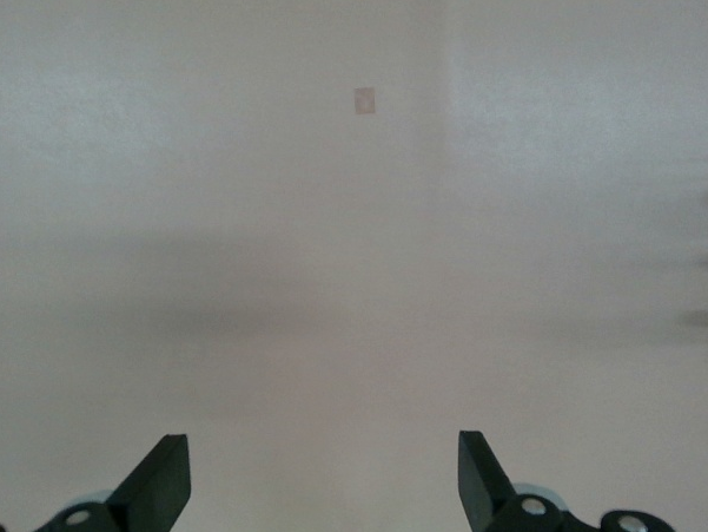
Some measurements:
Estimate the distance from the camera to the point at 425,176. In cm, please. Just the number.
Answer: 55.9
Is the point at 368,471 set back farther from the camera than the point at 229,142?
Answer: Yep
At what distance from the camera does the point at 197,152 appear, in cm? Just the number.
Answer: 55.9
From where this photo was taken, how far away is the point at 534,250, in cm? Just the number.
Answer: 57.4
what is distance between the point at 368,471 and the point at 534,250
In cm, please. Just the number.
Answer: 37.9
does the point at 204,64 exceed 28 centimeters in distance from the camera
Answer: Yep
